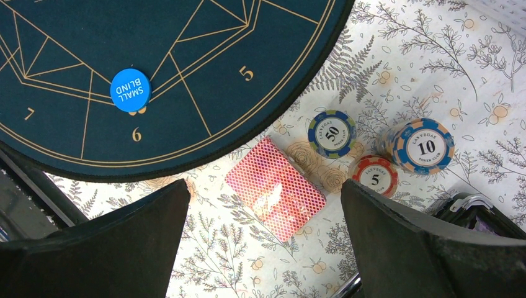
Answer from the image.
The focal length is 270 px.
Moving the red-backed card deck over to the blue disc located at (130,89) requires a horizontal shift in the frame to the left.
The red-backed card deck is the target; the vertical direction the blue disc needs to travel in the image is down.
